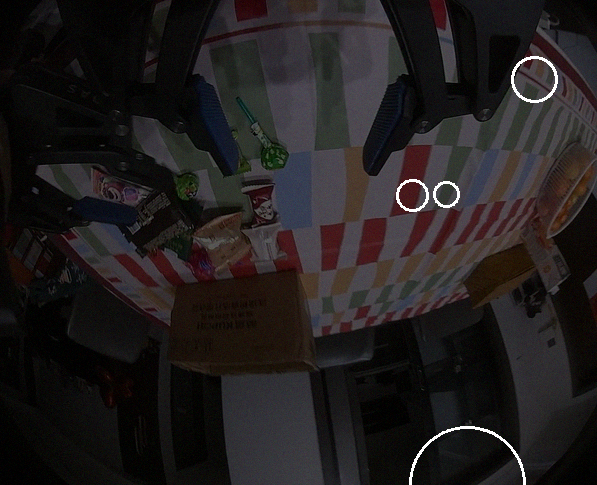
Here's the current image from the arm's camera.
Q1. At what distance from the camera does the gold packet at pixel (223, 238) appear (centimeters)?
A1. It's roughly 24.3 centimeters from the lens.

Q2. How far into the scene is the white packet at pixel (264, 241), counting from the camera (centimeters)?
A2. Roughly 27.5 centimeters.

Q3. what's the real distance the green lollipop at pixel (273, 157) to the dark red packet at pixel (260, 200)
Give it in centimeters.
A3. The distance is about 5.4 centimeters.

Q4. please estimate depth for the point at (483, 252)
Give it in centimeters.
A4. The depth is 44.0 centimeters.

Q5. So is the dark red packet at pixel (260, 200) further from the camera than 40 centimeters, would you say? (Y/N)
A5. N.

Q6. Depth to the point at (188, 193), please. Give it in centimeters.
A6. It's 20.6 centimeters away.

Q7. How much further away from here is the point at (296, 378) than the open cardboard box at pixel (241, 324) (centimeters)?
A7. Looks like 92.5 centimeters.

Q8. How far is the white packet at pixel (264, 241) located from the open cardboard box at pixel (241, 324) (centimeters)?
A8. Around 13.7 centimeters.

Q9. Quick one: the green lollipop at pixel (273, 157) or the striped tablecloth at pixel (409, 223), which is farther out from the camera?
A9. It's the striped tablecloth.

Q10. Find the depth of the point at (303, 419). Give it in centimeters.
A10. About 105.2 centimeters from the camera.

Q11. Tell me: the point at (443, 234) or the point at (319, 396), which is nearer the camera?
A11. The point at (443, 234) sits closer.

